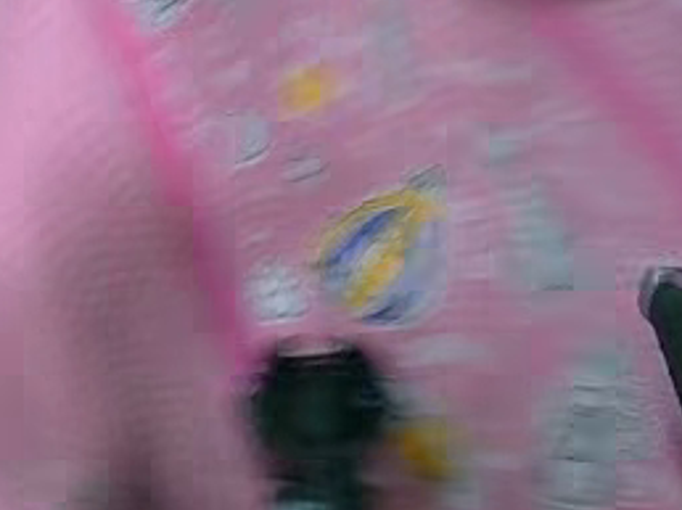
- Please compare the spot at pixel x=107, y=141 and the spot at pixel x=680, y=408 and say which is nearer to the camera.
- the spot at pixel x=680, y=408
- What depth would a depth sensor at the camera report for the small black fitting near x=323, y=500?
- roughly 4.4 in
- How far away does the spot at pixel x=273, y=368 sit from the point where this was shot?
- roughly 5.0 in
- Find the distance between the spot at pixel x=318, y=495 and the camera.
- roughly 4.4 in
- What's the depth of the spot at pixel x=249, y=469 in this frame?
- roughly 4.8 in
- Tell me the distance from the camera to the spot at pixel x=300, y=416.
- roughly 4.7 in
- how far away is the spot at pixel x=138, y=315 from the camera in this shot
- roughly 5.2 in
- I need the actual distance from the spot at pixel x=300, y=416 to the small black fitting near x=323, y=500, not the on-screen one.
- roughly 0.4 in
